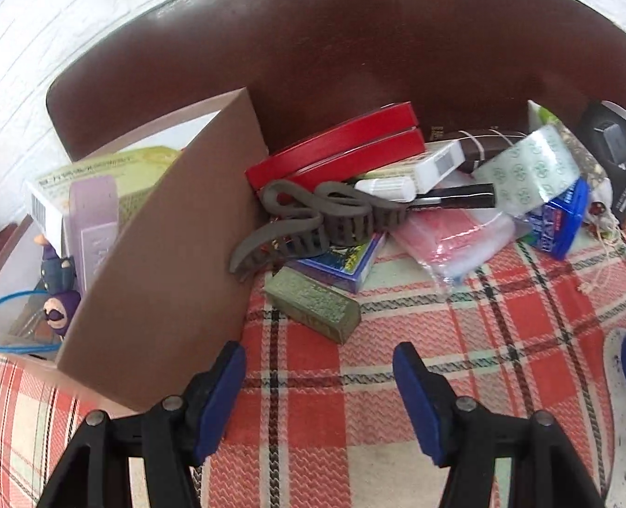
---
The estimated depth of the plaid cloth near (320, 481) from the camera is 12.0 cm.
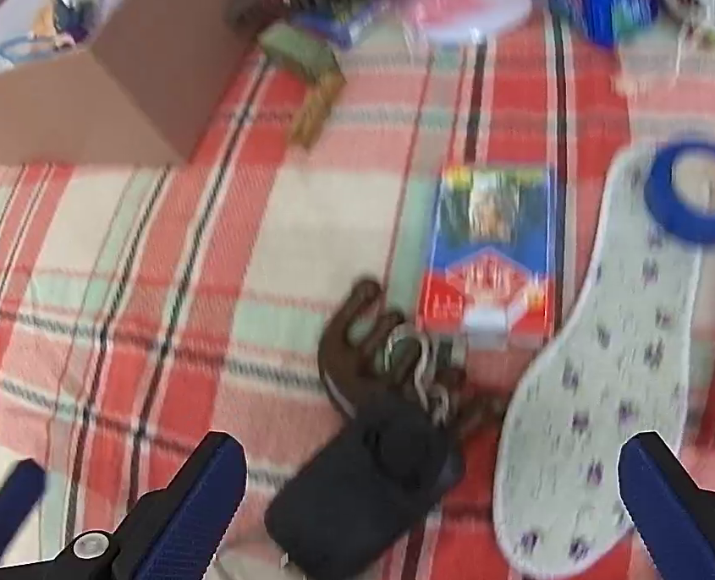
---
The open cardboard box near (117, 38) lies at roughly 23.2 cm from the camera.
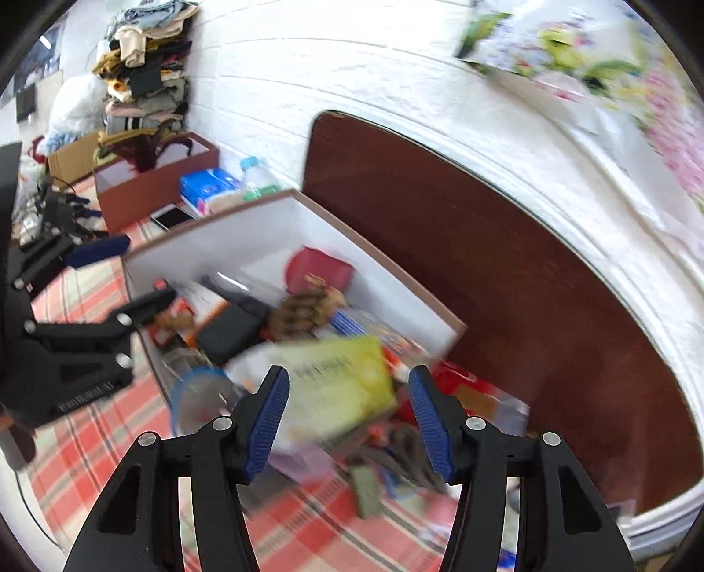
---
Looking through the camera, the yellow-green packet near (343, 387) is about 19.0 cm away.
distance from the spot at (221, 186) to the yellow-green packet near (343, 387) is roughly 42.2 cm
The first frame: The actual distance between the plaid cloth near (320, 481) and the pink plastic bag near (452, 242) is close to 17.1 cm.
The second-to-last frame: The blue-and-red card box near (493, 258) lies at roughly 23.2 cm from the camera.
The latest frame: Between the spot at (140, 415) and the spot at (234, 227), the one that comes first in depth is the spot at (140, 415).
